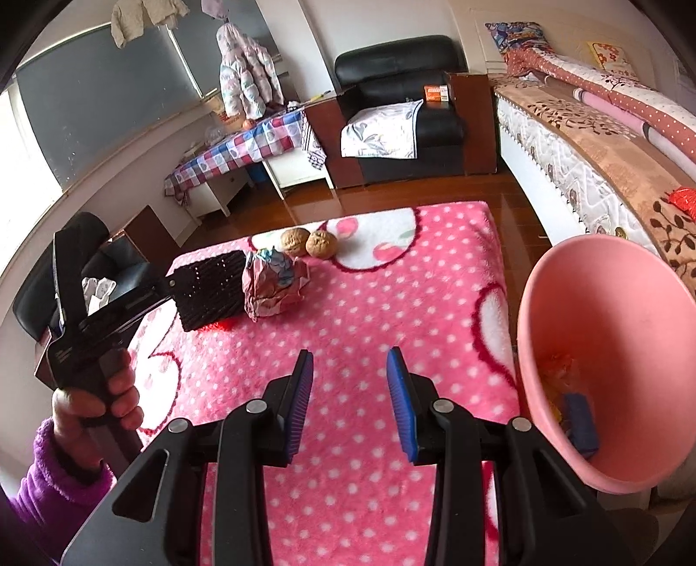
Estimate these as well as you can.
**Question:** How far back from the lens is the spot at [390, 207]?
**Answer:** 123.4 centimetres.

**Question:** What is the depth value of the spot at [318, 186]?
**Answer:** 163.4 centimetres.

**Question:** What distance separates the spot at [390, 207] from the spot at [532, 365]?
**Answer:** 118.8 centimetres.

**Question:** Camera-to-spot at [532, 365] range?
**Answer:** 12.8 centimetres.

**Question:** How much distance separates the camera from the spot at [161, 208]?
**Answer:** 161.2 centimetres.

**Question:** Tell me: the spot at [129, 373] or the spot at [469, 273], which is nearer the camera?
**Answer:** The spot at [129, 373].

